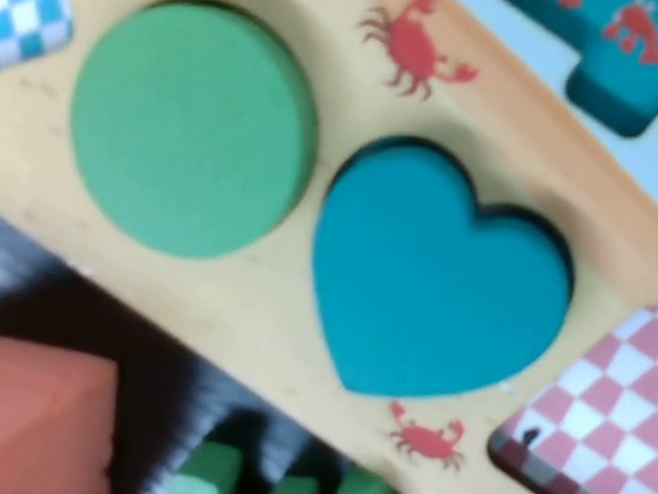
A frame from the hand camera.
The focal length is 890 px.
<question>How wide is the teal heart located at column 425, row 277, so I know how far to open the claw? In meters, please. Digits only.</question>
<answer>0.027</answer>
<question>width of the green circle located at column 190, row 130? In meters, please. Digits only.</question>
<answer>0.026</answer>
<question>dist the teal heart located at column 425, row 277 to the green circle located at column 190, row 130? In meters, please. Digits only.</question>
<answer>0.029</answer>
